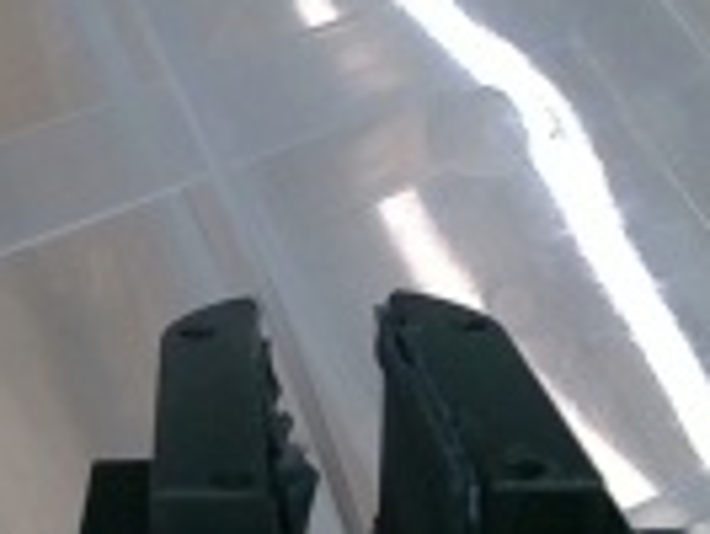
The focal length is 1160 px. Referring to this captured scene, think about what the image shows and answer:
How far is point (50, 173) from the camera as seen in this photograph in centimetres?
33.4

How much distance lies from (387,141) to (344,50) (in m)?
0.036

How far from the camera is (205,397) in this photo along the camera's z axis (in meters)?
0.089

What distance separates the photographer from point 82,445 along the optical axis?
29.4 cm

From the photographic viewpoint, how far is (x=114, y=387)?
30.3 centimetres

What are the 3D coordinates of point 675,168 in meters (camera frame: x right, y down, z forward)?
(0.090, -0.028, 0.346)

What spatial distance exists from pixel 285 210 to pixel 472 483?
260 millimetres

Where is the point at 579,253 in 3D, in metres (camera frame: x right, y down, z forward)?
(0.061, -0.003, 0.331)

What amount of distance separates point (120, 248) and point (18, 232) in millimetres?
30

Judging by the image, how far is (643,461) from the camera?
0.302 m

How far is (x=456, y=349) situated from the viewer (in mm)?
95

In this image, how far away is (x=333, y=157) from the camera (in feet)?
1.122

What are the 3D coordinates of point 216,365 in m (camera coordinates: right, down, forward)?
(-0.012, 0.008, 0.095)

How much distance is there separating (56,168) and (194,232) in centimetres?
4.7

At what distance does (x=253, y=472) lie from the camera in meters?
0.078

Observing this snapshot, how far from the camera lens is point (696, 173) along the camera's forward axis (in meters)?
0.345
